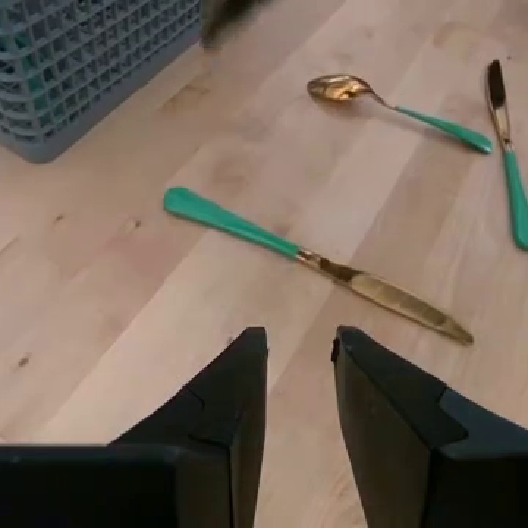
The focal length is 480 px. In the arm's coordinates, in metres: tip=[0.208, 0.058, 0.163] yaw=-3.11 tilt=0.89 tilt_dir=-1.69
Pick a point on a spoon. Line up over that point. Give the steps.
Spoon: pixel (398, 109)
Going straight down, the gripper lands at: (226, 462)
Offset right in the image ≈ 0.137 m
Offset up in the image ≈ 0.289 m
Image right, in the arm's axes = (cos(yaw), sin(yaw)) = (cos(-3.11), sin(-3.11)) = (-1.000, -0.032)
Image up, in the arm's axes = (-sin(yaw), cos(yaw)) = (0.032, -1.000)
Move = offset right × image right + offset up × image up = 0.137 × (-1.000, -0.032) + 0.289 × (0.032, -1.000) = (-0.128, -0.293) m
Goal = tip + move = (0.208, 0.058) + (-0.128, -0.293) = (0.080, -0.235) m
Distance to move = √((-0.128)² + (-0.293)²) = 0.320 m
Lined up before moving (within 0.02 m)? 0.320 ≥ 0.02, so no
